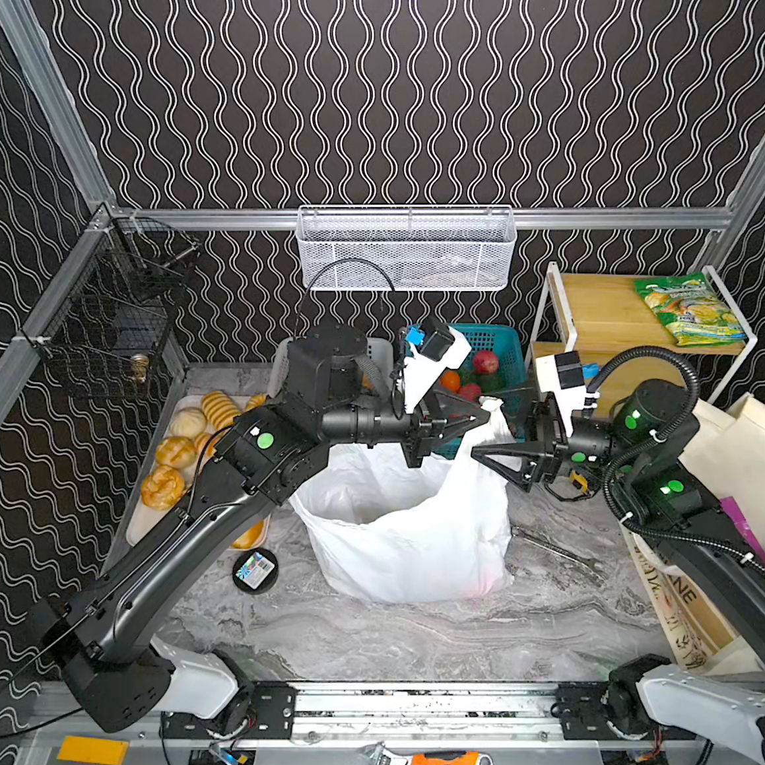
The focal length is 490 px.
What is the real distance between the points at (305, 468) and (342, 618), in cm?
49.4
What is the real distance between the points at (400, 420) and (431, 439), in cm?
3.7
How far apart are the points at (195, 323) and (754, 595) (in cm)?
114.0
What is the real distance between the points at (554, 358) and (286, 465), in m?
0.307
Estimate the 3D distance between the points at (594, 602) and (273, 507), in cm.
67.0
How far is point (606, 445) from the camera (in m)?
0.564
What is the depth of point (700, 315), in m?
0.804
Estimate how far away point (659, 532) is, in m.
0.518
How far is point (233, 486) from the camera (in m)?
0.430
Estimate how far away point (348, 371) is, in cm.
45.0
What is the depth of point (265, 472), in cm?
42.9
